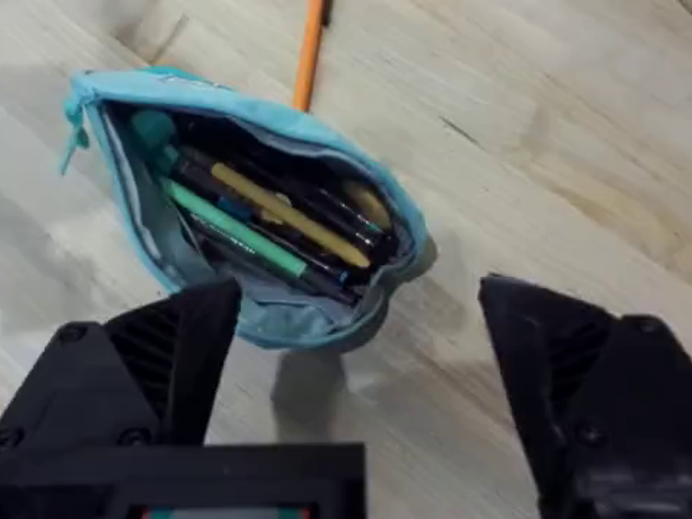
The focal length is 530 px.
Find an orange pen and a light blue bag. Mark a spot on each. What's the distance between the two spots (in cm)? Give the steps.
Orange pen: at (307, 80), depth: about 36.1 cm
Light blue bag: at (294, 319), depth: about 27.1 cm
Offset across the image: about 15.3 cm
Depth offset = 36.1 - 27.1 = 9.0 cm
Straight-line distance = sqrt(offset across the image^2 + depth offset^2) = sqrt(15.3^2 + 9.0^2) = 17.8 cm
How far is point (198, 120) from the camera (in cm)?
33.5
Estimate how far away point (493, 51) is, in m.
0.358
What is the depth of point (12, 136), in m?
0.385
